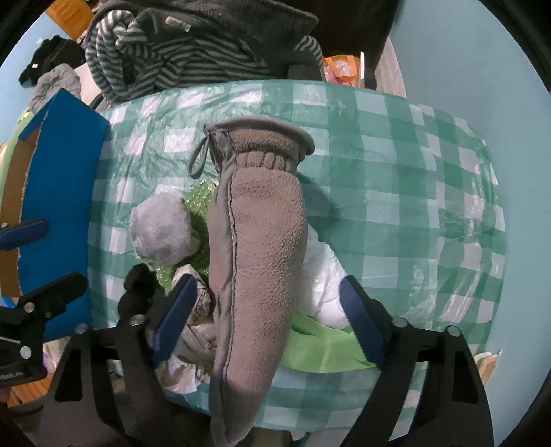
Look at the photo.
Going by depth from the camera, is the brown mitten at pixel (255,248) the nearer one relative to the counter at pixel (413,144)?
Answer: Yes
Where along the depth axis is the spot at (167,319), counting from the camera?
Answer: 73 millimetres
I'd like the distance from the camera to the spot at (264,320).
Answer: 87 millimetres
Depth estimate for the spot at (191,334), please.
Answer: 142 millimetres
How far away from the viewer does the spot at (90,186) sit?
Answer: 217 millimetres
